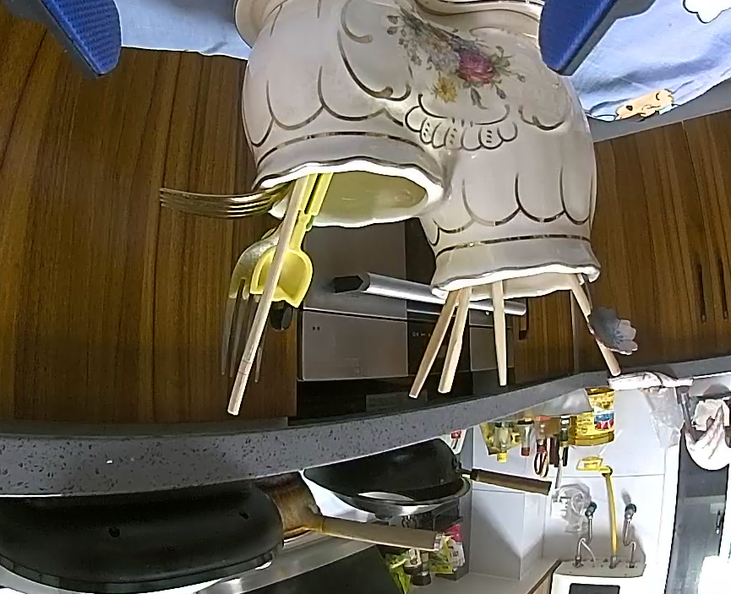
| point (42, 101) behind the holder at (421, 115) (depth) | 0.126 m |
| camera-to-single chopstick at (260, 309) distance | 0.212 m |
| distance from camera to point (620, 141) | 1.314 m |
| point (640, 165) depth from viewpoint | 1.272 m |
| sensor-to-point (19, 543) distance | 0.290 m |
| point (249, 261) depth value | 0.219 m |
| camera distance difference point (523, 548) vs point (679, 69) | 1.402 m |
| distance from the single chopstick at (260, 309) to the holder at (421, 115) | 0.102 m |
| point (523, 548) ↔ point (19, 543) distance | 1.776 m |
